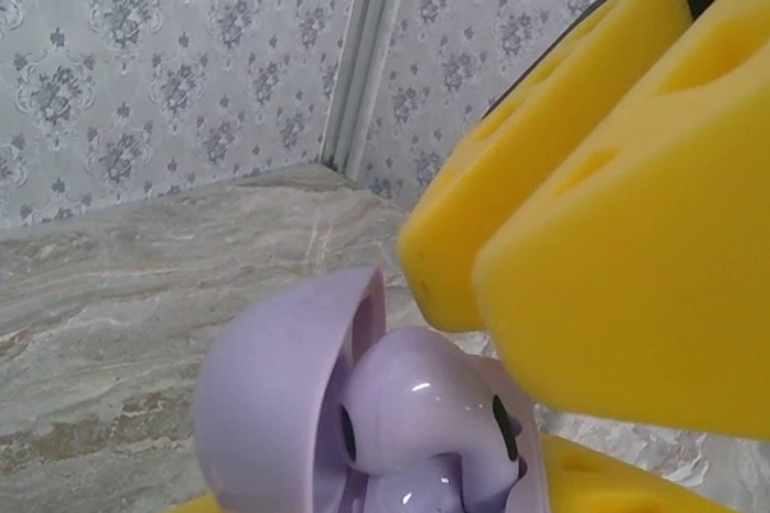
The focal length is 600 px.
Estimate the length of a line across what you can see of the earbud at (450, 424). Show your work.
Physical size: about 2.1 cm
Opposite edges: (347, 379), (516, 453)
Size in the image = sqrt((516 - 347)^2 + (453 - 379)^2) = 184 px
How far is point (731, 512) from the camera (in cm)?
6.5
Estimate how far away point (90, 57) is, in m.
0.49
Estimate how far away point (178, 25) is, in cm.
55.0
